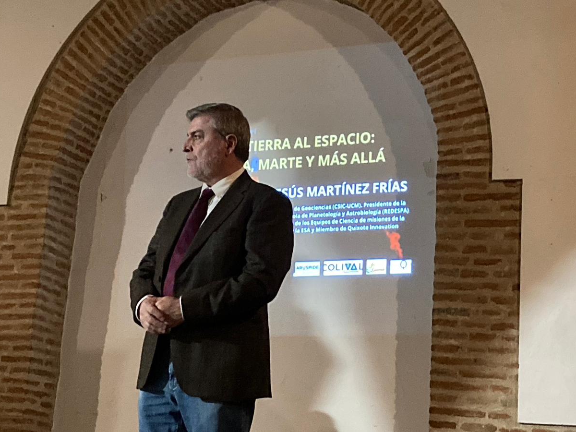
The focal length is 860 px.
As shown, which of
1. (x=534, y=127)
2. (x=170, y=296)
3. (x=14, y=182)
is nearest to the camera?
(x=170, y=296)

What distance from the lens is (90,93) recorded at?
4690mm

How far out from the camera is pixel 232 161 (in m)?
2.74

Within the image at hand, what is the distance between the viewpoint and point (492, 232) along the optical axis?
12.2 feet

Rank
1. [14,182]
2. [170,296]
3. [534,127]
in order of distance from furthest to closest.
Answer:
[14,182]
[534,127]
[170,296]

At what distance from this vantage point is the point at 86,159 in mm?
4775

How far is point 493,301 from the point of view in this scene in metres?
3.66

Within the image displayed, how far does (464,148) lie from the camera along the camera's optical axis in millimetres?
3898

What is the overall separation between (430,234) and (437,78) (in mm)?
740

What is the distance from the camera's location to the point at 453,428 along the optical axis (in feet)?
11.7

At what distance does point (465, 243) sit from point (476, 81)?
0.76m

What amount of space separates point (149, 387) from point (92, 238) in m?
2.30

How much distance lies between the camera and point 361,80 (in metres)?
4.42

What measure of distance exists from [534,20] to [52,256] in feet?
8.83

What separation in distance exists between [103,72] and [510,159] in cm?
225

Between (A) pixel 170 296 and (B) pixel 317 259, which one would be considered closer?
(A) pixel 170 296

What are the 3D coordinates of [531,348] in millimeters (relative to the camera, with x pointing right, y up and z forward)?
(1001, -545, 3544)

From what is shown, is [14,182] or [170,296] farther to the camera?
[14,182]

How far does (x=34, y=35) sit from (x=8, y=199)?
960 millimetres

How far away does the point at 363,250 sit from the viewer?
413 centimetres

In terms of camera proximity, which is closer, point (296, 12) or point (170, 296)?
point (170, 296)

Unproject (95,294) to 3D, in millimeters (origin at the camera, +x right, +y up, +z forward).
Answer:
(-1040, -422, 4605)

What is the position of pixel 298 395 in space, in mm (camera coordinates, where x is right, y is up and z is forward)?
(51, -853, 4072)
